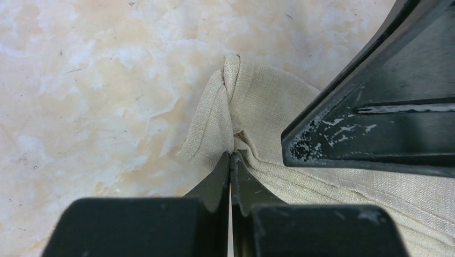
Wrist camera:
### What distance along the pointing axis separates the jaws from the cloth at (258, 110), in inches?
1.4 inches

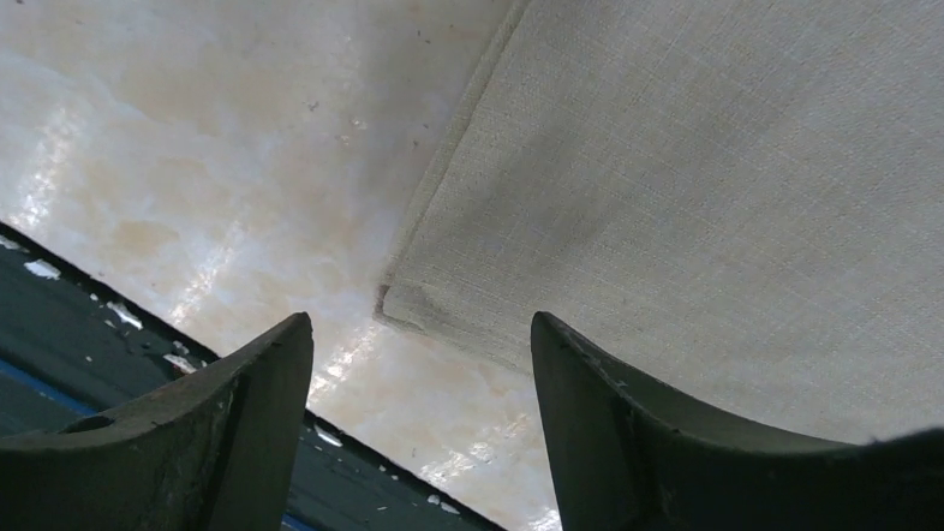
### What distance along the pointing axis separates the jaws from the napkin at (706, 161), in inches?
1.2 inches

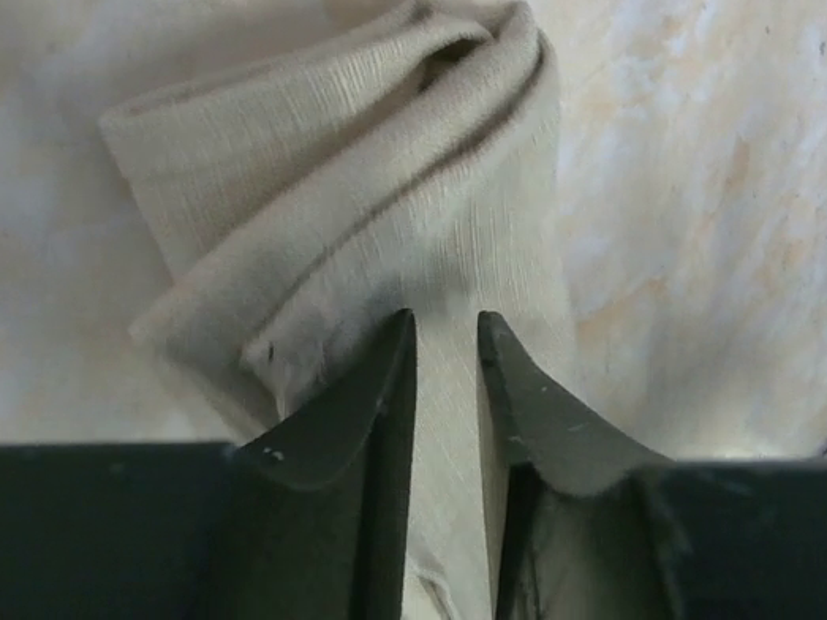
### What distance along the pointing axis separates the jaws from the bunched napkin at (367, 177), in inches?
0.4 inches

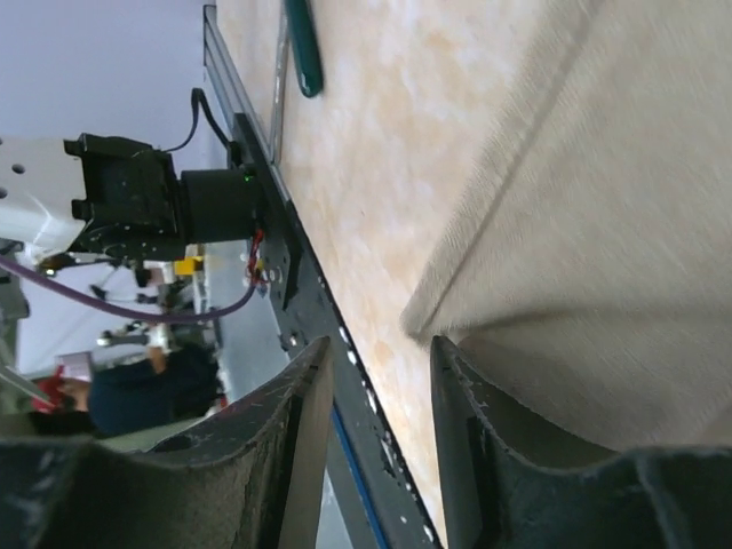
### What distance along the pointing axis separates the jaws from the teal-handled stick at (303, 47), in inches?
8.1 inches

